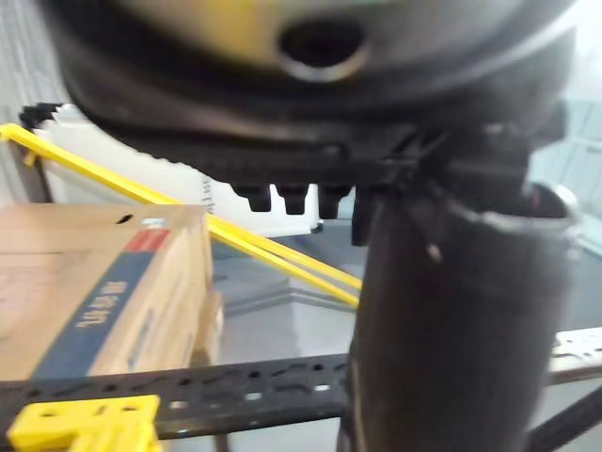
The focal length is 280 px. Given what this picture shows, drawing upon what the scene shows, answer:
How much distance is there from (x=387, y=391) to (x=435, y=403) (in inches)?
0.41

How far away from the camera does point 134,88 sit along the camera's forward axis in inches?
1.79

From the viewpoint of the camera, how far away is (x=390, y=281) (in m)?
0.06

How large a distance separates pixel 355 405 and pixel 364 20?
8.0cm

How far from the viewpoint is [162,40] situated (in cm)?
4.0

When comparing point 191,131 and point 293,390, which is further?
point 293,390

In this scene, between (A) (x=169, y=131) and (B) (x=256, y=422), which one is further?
(B) (x=256, y=422)

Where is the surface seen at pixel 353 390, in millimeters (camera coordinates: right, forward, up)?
(10, 73, -38)

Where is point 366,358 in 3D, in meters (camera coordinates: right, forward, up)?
(0.012, 0.067, -0.028)

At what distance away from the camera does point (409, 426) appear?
0.06 metres

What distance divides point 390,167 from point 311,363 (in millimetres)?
244

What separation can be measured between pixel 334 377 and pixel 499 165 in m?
0.24

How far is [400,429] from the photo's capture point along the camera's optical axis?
0.204 ft

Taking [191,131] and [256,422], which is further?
[256,422]

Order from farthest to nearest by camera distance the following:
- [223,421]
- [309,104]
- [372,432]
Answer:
[223,421] → [372,432] → [309,104]

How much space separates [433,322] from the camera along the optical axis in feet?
0.17

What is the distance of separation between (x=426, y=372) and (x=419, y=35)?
57mm

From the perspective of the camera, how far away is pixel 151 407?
0.11 metres

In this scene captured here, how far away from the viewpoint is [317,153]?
0.06 m

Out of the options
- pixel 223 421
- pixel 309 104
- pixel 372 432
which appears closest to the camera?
pixel 309 104

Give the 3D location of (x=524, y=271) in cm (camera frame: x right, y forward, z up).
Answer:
(3.3, 4.5, -0.5)

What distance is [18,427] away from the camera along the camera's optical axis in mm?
83

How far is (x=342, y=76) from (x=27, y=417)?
0.446 feet
